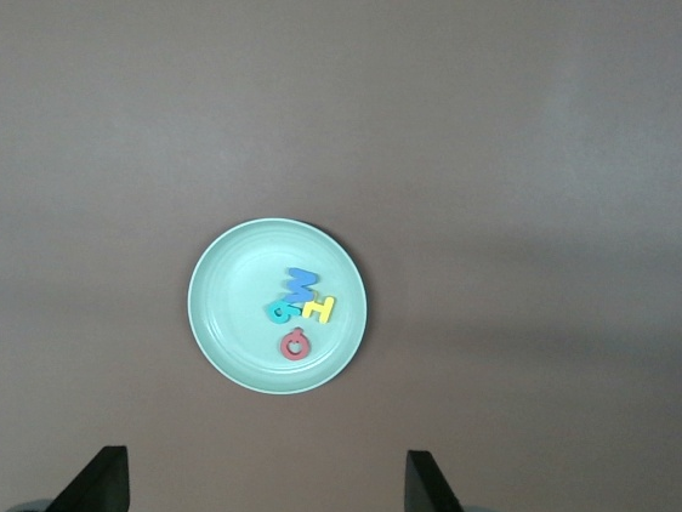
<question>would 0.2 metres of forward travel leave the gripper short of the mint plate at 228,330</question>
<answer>Yes.</answer>
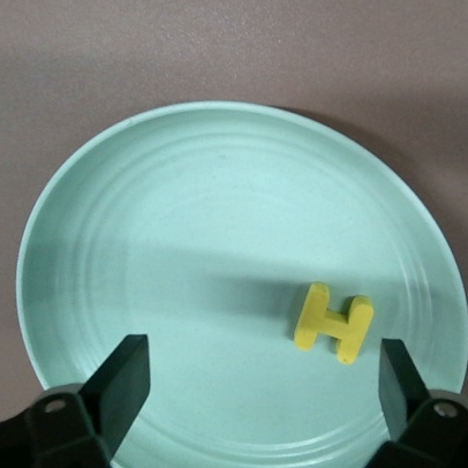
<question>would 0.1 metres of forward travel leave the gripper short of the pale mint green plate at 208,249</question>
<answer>No.</answer>
